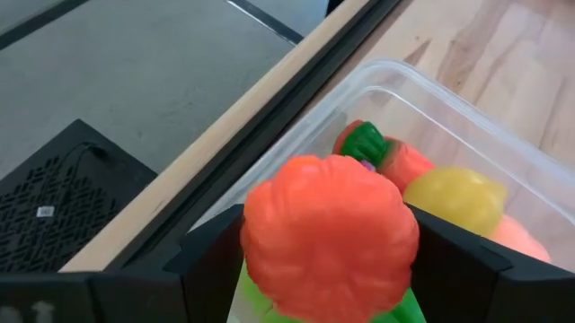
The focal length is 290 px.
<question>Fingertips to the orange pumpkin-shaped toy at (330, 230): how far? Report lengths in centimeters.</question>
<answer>2.9</answer>
